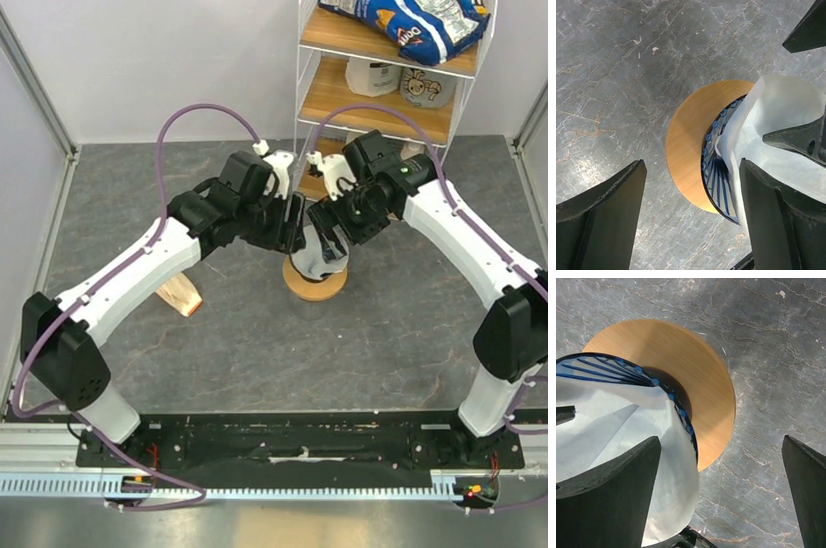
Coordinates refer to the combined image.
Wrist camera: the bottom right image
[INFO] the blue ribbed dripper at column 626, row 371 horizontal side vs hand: left
